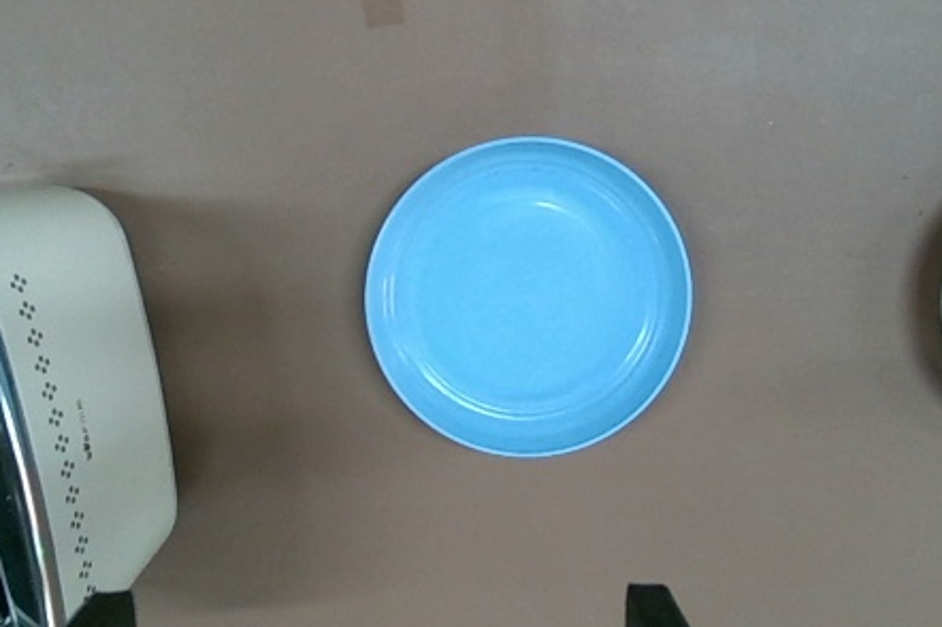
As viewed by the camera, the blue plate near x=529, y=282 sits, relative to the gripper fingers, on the right.
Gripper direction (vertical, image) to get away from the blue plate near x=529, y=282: down.
